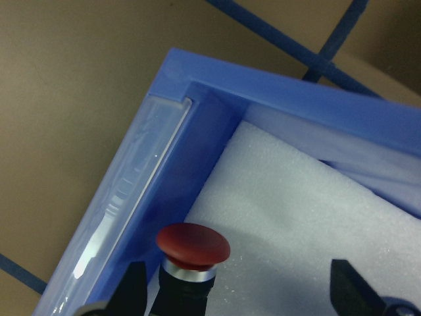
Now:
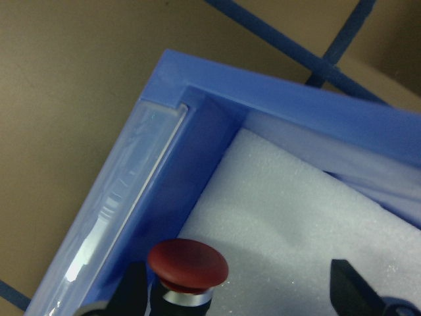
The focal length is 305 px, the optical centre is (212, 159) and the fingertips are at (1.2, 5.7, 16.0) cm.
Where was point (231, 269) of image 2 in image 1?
[233, 251]
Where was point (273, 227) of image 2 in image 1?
[272, 212]
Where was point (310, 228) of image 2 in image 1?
[306, 213]
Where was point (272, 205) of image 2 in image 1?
[271, 192]
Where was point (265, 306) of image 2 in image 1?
[265, 286]
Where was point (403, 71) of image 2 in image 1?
[395, 66]
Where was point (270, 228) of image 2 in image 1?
[269, 213]
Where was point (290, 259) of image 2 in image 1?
[288, 242]
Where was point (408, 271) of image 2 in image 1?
[399, 253]
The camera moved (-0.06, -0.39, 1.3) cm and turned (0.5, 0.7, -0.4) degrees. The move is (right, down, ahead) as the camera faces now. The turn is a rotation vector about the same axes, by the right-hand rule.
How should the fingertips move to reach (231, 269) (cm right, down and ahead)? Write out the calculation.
Match in image 1: (233, 251)
Lens distortion: small
Without the rotation = (233, 251) rotated by (-0.5, -0.7, 0.4) degrees = (229, 254)
Parallax in y = 254 − 269 = -15 px
Pixels from centre = 254 − 159 = 95 px
Depth = (focal length × move down − pixels from centre × move ahead) ÷ parallax = (305 × (-0.39) − 95 × 1.3) ÷ (-15) = (-118.95 − 123.5) ÷ (-15) = -242.45 ÷ (-15) = 16.2 cm
Right of the camera = (x − centre x) × depth ÷ focal length = (231 − 212) × 16.2 ÷ 305 = 1.0 cm
Down from the camera = (y − centre y) × depth ÷ focal length = (269 − 159) × 16.2 ÷ 305 = 5.8 cm
Offset = (right, down, depth) − fingertips = (1.0, 5.8, 16.2) − (1.2, 5.7, 16.0) = (-0.2, 0.1, 0.2) cm
Is that point where the fingertips would close? yes
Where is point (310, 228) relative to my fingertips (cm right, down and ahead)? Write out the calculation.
Match in image 1: (306, 213)
Lens distortion: small
Without the rotation = (306, 213) rotated by (-0.5, -0.7, 0.4) degrees = (302, 216)
Parallax in y = 216 − 228 = -12 px
Pixels from centre = 216 − 159 = 57 px
Depth = (focal length × move down − pixels from centre × move ahead) ÷ parallax = (305 × (-0.39) − 57 × 1.3) ÷ (-12) = (-118.95 − 74.1) ÷ (-12) = -193.05 ÷ (-12) = 16.1 cm
Right of the camera = (x − centre x) × depth ÷ focal length = (310 − 212) × 16.1 ÷ 305 = 5.2 cm
Down from the camera = (y − centre y) × depth ÷ focal length = (228 − 159) × 16.1 ÷ 305 = 3.6 cm
Offset = (right, down, depth) − fingertips = (5.2, 3.6, 16.1) − (1.2, 5.7, 16.0) = (4.0, -2.1, 0.1) cm
Is that point where the fingertips would close? no
